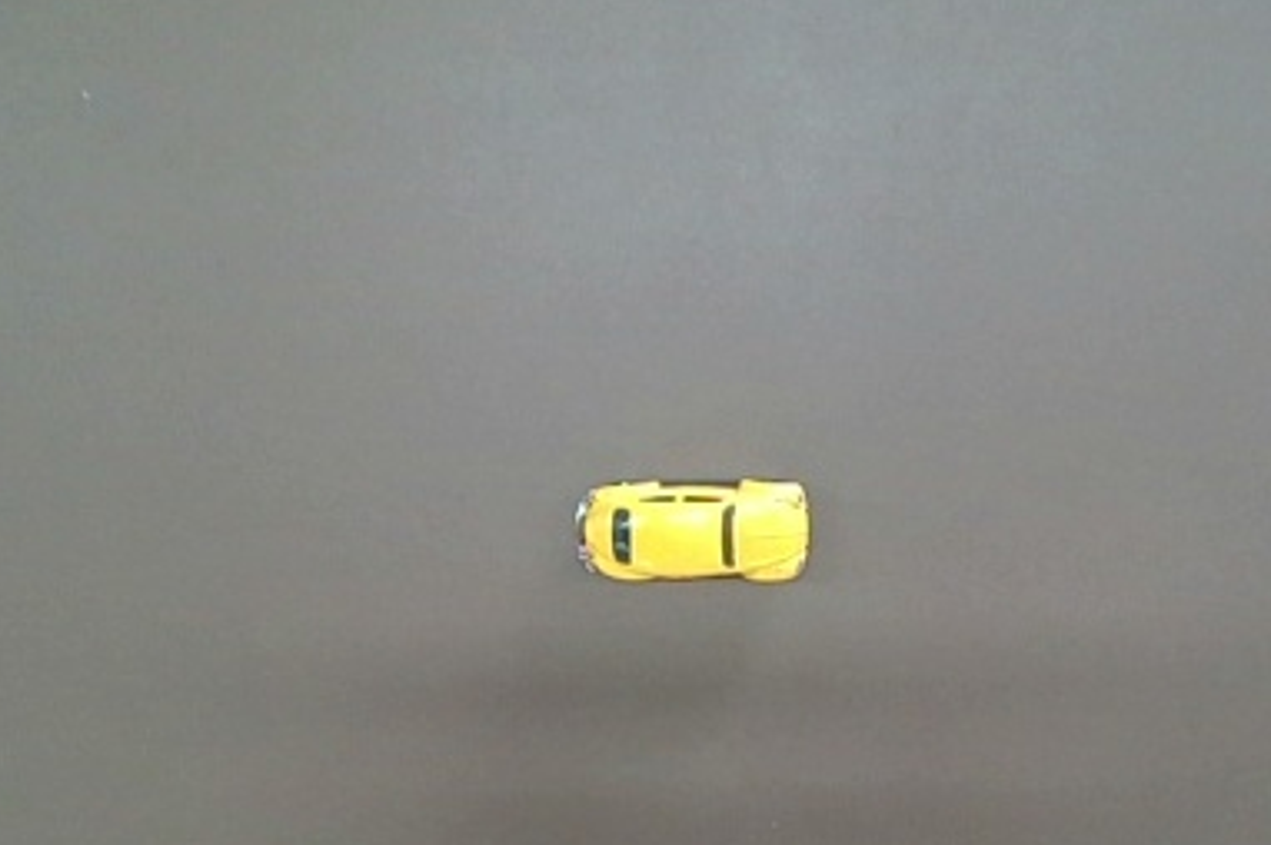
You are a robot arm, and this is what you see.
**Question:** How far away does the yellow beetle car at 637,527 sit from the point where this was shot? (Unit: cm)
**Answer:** 60.2 cm

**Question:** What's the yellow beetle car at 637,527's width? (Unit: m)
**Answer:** 0.046 m

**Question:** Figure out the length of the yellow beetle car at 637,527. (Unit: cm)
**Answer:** 10.9 cm

